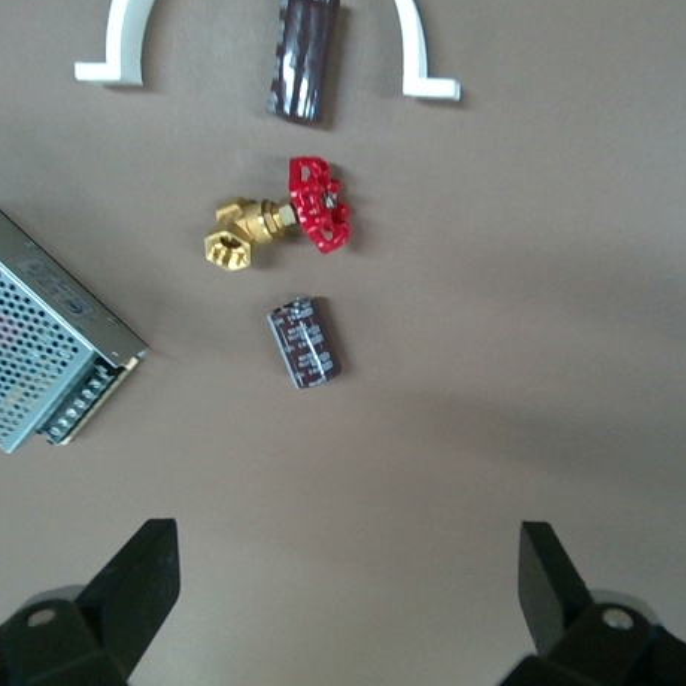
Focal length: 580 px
Question: For the gripper to line up with the power supply located at (12, 325), what vertical move in the gripper frame is needed in cm? Just the number. Positive means up.
Answer: 5.2

Question: What advance is still needed to bring the fingertips level with the power supply located at (12, 325) in cm? Just the number.
Answer: 17.3

Question: For alignment with the power supply located at (12, 325), would you move the gripper left or right?
Answer: left

